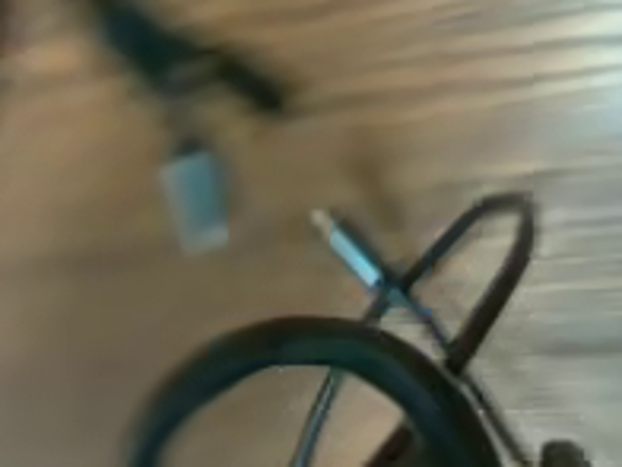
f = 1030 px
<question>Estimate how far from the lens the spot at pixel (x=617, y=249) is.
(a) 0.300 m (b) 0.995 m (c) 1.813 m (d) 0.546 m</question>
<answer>a</answer>
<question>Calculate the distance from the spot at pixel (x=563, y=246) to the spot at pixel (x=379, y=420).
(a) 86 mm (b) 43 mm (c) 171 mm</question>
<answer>a</answer>
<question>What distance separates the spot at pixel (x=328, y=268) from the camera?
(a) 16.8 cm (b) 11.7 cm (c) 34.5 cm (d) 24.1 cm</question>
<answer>c</answer>
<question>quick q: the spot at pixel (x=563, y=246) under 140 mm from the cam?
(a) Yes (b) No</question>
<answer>b</answer>
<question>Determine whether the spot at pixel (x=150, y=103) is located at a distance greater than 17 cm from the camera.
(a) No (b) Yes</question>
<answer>b</answer>
